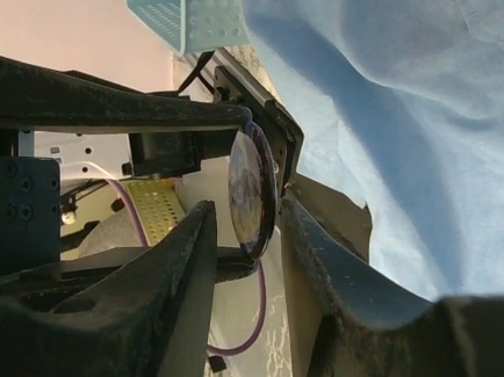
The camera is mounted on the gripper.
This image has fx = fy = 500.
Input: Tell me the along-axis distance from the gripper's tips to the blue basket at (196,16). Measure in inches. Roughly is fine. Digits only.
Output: 13
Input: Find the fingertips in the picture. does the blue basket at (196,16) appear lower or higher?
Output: Higher
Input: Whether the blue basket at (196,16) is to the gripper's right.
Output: No
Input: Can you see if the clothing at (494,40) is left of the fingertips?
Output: No
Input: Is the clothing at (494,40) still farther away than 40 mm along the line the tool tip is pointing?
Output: Yes
